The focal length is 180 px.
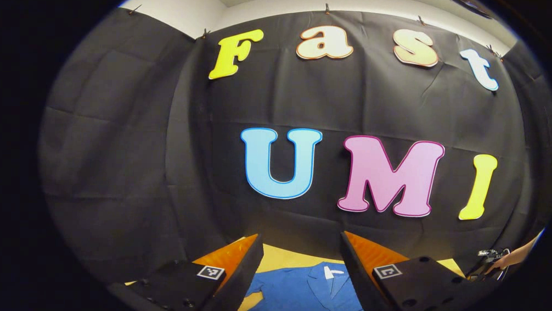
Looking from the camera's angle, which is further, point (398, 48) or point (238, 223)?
point (238, 223)

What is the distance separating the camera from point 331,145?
54.4 cm

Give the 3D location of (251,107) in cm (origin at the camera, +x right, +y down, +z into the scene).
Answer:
(-10.3, -21.3, 67.1)

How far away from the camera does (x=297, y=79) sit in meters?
0.575

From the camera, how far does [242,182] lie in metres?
0.732

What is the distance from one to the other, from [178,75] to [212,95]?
33.9cm

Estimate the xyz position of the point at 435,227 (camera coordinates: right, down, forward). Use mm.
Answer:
(538, 283, 362)

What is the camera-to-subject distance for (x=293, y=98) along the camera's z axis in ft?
1.933

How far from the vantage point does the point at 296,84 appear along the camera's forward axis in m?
0.578

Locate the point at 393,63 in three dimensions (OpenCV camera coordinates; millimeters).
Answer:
(365, -348, 398)

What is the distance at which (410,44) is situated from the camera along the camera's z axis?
34.7cm

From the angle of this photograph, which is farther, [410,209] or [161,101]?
[161,101]

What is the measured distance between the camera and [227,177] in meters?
0.769

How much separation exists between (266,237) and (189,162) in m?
0.561

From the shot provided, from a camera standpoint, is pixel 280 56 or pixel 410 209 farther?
pixel 280 56

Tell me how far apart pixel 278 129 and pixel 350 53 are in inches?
16.13

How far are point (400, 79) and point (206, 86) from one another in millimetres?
839

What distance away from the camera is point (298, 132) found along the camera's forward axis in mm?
586

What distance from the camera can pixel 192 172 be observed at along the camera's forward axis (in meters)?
0.834

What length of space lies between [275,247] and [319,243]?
22.0cm

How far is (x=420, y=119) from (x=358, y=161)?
25.8 centimetres
